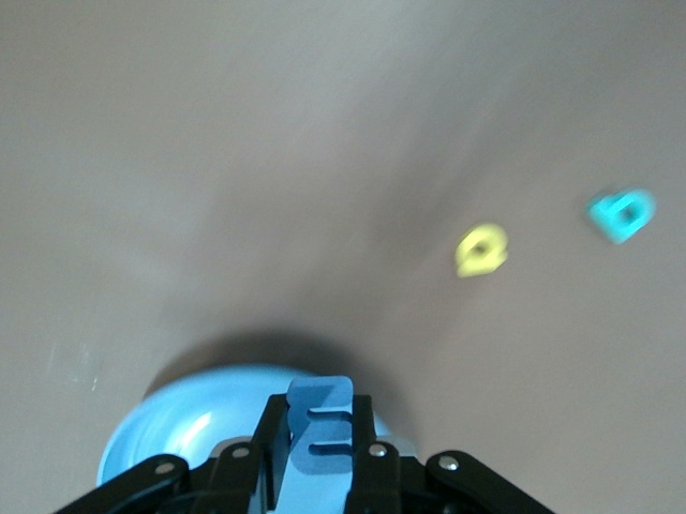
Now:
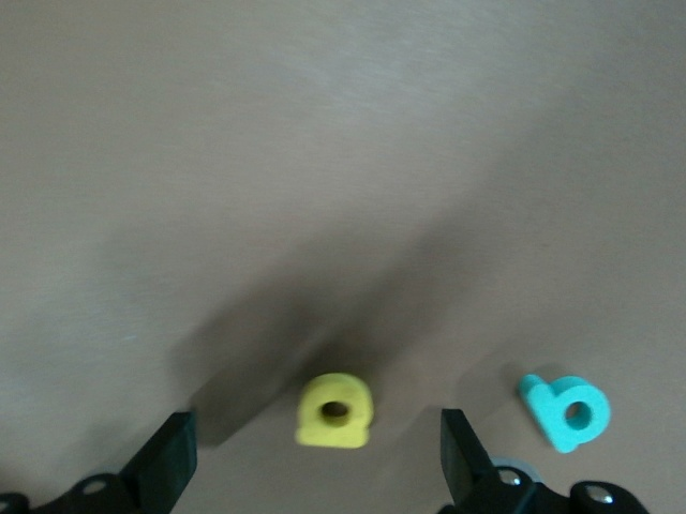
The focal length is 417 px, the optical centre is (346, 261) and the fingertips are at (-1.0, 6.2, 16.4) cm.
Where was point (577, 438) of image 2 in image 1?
[631, 228]
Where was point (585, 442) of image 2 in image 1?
[638, 230]
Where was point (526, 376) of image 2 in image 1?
[590, 200]
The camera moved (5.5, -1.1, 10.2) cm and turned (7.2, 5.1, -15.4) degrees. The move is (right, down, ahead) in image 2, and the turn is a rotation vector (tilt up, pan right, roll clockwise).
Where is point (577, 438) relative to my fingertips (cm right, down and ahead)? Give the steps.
In image 1: (631, 228)
Lens distortion: small
Corrected for the turn = (631, 228) rotated by (-7.2, -5.1, 15.4) degrees = (574, 349)
Shift in y = 349 - 438 = -89 px
Pixels from centre = 349 - 261 = 88 px
Depth = (focal length · move down - pixels from centre · move ahead) / shift = (417 · (-1.1) - 88 · 10.2) / (-89) = (-458.7 - 897.6) / (-89) = -1356.3 / (-89) = 15.2 cm
Right of the camera ≈ 8.5 cm
Down from the camera ≈ 6.6 cm
Offset = (right, down, depth) - fingertips = (8.5, 6.6, 15.2) - (-1.0, 6.2, 16.4) = (9.5, 0.4, -1.2) cm
Between the fingers? no
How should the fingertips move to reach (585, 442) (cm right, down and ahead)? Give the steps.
In image 1: (638, 230)
Lens distortion: small
Corrected for the turn = (638, 230) rotated by (-7.2, -5.1, 15.4) degrees = (580, 352)
Shift in y = 352 - 442 = -90 px
Pixels from centre = 352 - 261 = 91 px
Depth = (focal length · move down - pixels from centre · move ahead) / shift = (417 · (-1.1) - 91 · 10.2) / (-90) = (-458.7 - 928.2) / (-90) = -1386.9 / (-90) = 15.4 cm
Right of the camera ≈ 9.0 cm
Down from the camera ≈ 6.8 cm
Offset = (right, down, depth) - fingertips = (9.0, 6.8, 15.4) - (-1.0, 6.2, 16.4) = (10.0, 0.6, -1.0) cm
Between the fingers? no
